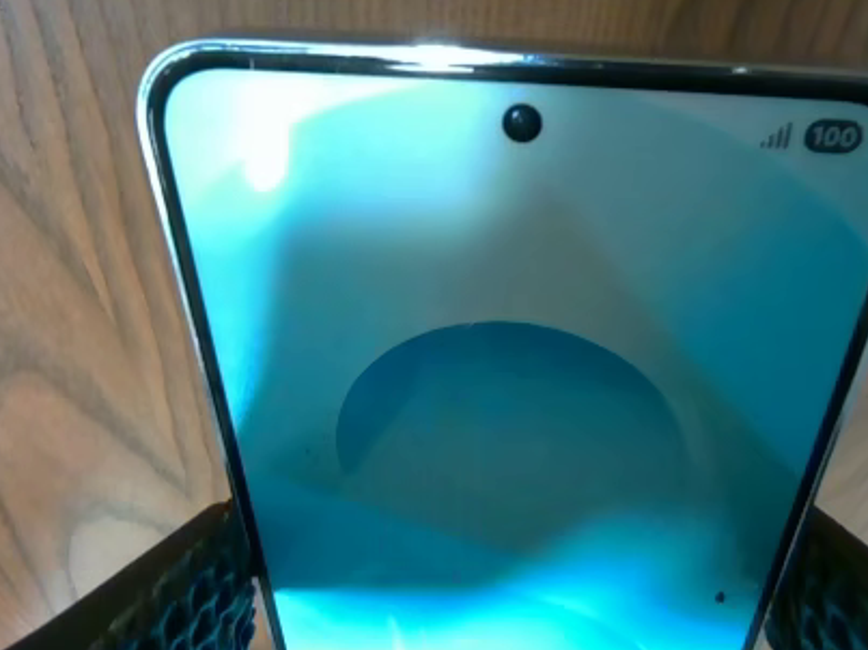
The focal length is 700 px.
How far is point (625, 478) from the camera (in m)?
0.083
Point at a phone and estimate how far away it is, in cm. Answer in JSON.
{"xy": [541, 259], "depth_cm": 7.0}
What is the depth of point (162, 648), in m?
0.075
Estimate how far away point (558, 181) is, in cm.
6.6
